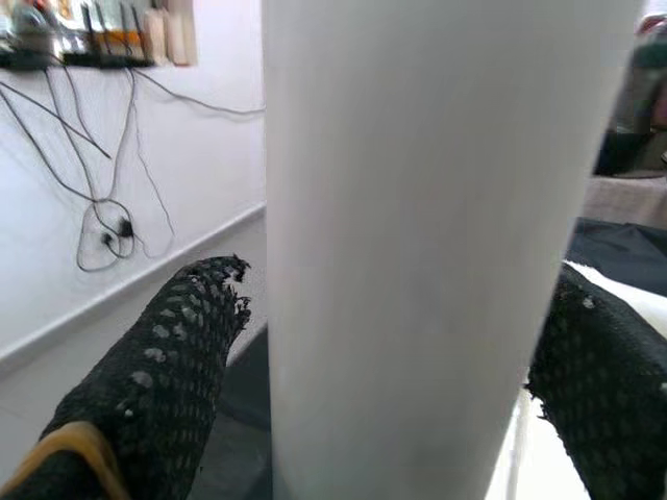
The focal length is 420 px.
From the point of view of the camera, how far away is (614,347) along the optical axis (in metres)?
0.066

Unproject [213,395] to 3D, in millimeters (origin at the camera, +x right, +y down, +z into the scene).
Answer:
(-22, 27, 77)

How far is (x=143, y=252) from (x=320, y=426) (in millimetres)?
1571

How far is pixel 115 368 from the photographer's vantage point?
0.062 m

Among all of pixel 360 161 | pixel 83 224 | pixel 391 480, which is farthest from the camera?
pixel 83 224

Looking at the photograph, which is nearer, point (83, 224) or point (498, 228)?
point (498, 228)

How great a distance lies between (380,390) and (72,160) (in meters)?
1.347

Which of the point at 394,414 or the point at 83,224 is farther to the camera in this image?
the point at 83,224

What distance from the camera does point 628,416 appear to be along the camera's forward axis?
61 millimetres

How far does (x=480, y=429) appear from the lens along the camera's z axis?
2.74 inches

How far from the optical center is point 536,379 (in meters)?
0.081

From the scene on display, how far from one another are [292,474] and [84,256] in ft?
4.645

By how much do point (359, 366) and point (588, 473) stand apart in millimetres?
41

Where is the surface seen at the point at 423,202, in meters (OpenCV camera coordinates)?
(0.010, -0.005, 0.049)

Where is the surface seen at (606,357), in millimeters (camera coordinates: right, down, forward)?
(43, 18, 67)

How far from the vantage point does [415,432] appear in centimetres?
6.5

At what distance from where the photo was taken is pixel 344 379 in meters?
0.063

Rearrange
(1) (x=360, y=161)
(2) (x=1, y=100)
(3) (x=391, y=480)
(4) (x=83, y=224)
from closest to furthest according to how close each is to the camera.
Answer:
(1) (x=360, y=161), (3) (x=391, y=480), (2) (x=1, y=100), (4) (x=83, y=224)

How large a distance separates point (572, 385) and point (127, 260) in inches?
61.24

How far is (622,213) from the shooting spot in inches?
34.95

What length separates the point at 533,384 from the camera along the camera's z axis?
0.082 m

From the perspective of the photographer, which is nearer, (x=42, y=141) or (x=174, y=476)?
(x=174, y=476)

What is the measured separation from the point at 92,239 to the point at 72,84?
1.449 feet
